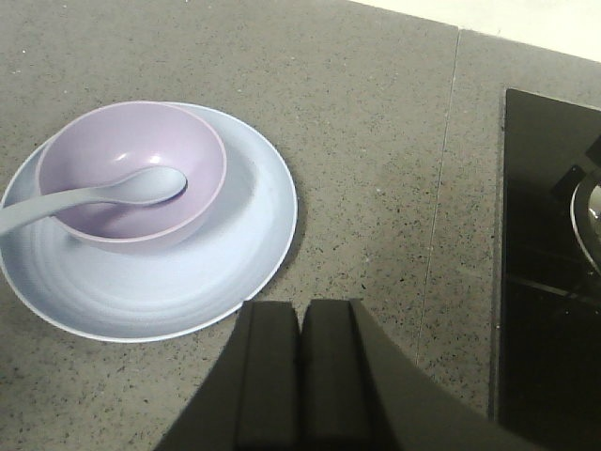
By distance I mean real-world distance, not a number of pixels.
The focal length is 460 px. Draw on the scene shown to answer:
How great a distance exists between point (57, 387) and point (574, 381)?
0.358 meters

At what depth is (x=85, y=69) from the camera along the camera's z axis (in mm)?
486

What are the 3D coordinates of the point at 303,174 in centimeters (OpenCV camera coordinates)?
(0.2, -3.5, 43.3)

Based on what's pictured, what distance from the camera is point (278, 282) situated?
0.367 meters

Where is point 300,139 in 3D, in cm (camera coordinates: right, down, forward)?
(-0.1, -7.2, 45.9)

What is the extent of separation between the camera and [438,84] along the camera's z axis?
1.731 feet

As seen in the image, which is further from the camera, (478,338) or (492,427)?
(478,338)

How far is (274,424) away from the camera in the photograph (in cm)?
6.9

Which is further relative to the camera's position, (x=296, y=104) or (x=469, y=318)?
(x=296, y=104)

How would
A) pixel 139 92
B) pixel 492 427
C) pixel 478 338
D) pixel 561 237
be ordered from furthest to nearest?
pixel 139 92
pixel 561 237
pixel 478 338
pixel 492 427

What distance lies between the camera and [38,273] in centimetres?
33.9

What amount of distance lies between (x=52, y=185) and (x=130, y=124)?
0.080m

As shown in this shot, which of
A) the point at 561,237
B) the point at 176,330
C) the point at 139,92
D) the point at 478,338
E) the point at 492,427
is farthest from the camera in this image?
the point at 139,92

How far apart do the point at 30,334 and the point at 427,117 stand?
407 millimetres

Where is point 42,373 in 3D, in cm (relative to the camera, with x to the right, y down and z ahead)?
(-17.1, 10.6, 30.9)

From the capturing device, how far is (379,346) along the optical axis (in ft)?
0.289

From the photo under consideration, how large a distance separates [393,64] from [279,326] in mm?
499

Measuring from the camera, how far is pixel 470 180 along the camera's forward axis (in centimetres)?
44.9

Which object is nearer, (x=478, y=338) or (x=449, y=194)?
(x=478, y=338)

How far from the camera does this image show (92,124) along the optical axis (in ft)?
1.217

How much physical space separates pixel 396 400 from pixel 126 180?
35.4cm

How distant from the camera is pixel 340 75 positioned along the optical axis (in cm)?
52.0
